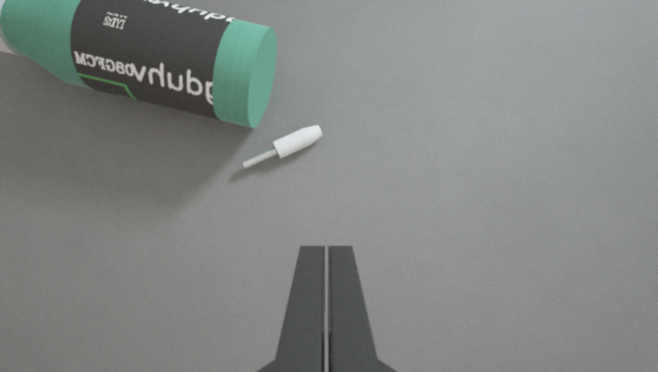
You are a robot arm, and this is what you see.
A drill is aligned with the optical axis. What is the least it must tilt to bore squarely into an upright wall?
About 81°.

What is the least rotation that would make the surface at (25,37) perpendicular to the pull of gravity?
About 45°.

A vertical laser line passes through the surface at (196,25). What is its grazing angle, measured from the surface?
About 72°.

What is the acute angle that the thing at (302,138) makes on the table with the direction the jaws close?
About 26°.

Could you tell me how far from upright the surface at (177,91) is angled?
About 33°.

